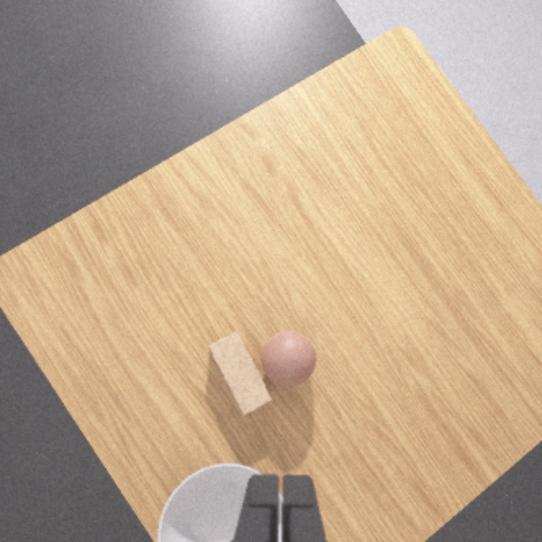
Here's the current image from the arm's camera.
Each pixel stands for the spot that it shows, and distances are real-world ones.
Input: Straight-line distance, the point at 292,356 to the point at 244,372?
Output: ~1.6 inches
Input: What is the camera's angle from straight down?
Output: ~12 degrees
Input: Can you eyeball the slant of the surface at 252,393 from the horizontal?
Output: ~0 degrees
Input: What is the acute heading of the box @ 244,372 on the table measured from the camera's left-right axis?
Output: ~62 degrees
